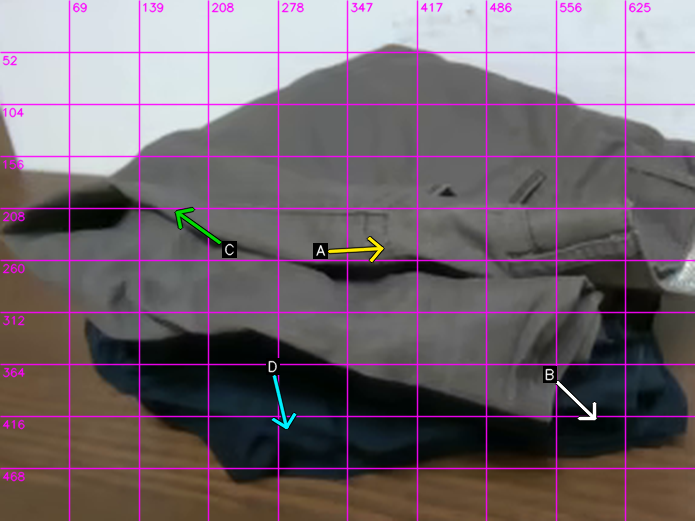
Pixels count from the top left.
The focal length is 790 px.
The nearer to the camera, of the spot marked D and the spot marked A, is the spot marked A.
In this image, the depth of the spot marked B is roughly 338 mm.
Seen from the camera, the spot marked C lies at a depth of 335 mm.
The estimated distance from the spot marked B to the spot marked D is 136 mm.
